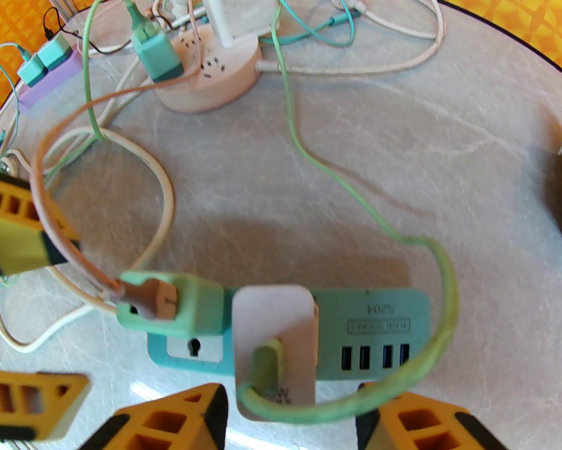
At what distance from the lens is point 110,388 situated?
0.566ft

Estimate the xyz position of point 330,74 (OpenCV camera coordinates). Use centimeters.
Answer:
(3.9, -13.9, 21.3)

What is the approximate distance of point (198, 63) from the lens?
19.7cm

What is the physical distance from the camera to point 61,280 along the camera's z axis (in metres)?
0.192

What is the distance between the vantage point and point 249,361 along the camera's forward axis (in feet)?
0.307

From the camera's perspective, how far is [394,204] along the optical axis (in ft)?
0.611

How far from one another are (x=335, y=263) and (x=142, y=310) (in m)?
0.123

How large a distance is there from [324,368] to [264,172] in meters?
0.132

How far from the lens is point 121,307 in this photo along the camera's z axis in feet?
0.354

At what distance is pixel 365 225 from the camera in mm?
185

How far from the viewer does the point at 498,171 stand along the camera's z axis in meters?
0.185

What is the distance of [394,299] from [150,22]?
0.769ft

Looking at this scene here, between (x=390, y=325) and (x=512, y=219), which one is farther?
(x=512, y=219)

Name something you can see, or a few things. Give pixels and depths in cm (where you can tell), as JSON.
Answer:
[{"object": "mint plug", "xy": [202, 303], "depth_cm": 11.3}, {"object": "white plug", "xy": [275, 325], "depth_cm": 9.6}, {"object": "teal socket strip", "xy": [373, 316], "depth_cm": 14.1}, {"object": "soft green cable", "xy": [443, 316]}]

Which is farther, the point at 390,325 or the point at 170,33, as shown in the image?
the point at 170,33

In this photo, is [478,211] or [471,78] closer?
[478,211]

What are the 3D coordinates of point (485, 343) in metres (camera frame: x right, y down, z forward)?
(0.139, 0.070, 0.157)

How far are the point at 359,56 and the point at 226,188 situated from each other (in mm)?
173
